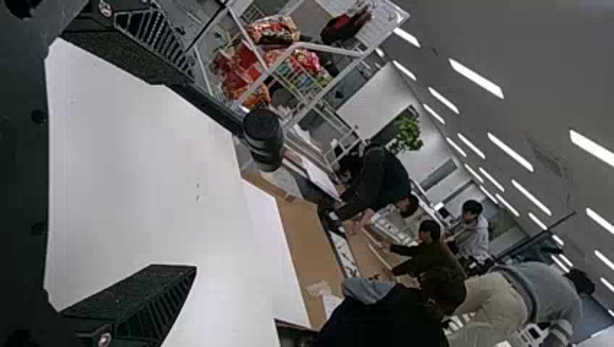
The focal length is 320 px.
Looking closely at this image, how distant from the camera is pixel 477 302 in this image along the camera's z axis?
1.820 metres

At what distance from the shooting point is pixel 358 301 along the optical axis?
1.339 m

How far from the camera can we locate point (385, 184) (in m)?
3.291

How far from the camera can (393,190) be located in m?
3.291

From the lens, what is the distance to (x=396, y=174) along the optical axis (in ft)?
10.849

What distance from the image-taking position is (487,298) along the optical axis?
1.821 meters

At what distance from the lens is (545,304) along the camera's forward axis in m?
1.914
